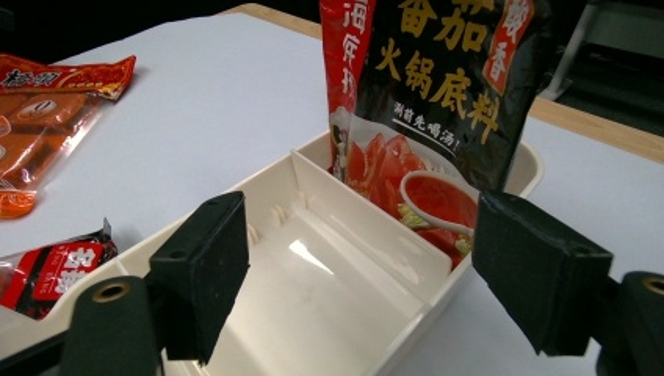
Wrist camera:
(1) Ranking the black-and-red pouch at (439, 86) and the tray at (313, 259) by distance from the camera, which comes out farther?
Solution: The tray.
(2) Can you estimate how far pixel (149, 43) is from the black-and-red pouch at (439, 86)? In centimeters, please.
Solution: Approx. 52.5 centimeters.
(3) What margin of depth does pixel (220, 137) have over pixel (603, 296)? In centimeters, please.
Solution: Approx. 28.2 centimeters.
(4) So how far is pixel (425, 119) from the tray at (313, 259)? In centimeters, please.
Solution: Approx. 12.8 centimeters.
(5) distance from camera to pixel (645, 159)? In centimeters, please.
Solution: Approx. 29.8 centimeters.
(6) Find the depth of pixel (97, 140). In centimeters, please.
Solution: Approx. 35.4 centimeters.
(7) Pixel (54, 165): less than 80 centimeters from camera? (Y/N)
Solution: Y.
